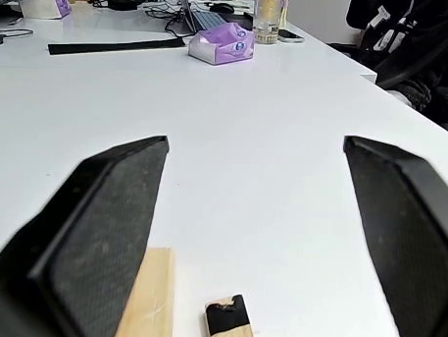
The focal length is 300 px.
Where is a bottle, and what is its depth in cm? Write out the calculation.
Pixel: (268, 6)
Edges: (255, 3), (282, 7)
Size in the image = sqrt((282 - 255)^2 + (7 - 3)^2) = 27 px
Actual size: about 7.1 cm
Depth = focal length * actual size / size in the image = 300 * 7.1 / 27 = 78.9 cm
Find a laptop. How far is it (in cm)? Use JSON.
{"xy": [200, 23], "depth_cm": 88.9}
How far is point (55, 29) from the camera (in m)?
0.730
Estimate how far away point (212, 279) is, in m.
0.208
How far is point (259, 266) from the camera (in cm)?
22.0
